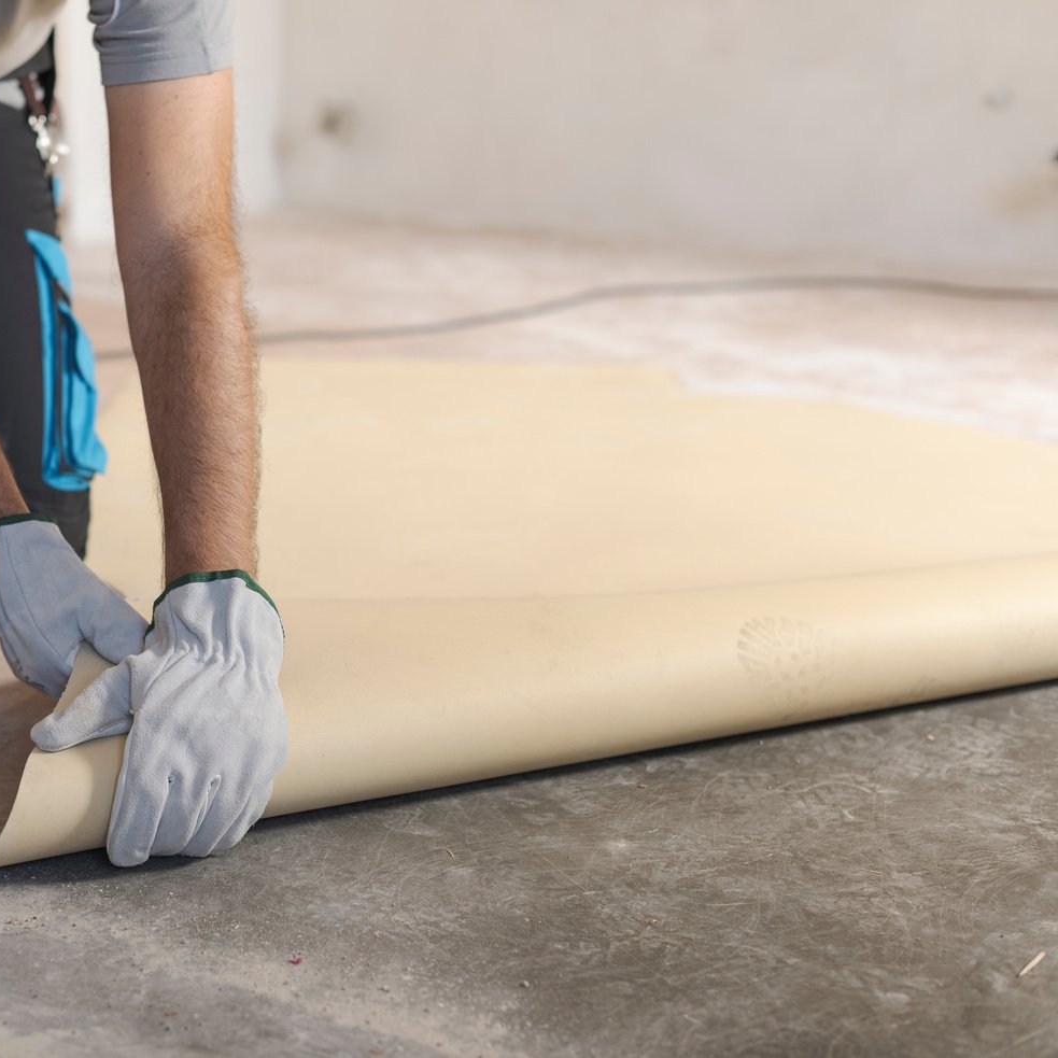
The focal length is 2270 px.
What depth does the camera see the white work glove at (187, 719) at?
1.53 metres

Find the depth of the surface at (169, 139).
1.75 metres

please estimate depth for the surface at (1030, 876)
1.57 metres

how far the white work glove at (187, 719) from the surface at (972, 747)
0.63 metres

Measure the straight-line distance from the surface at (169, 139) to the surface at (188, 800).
0.53 metres

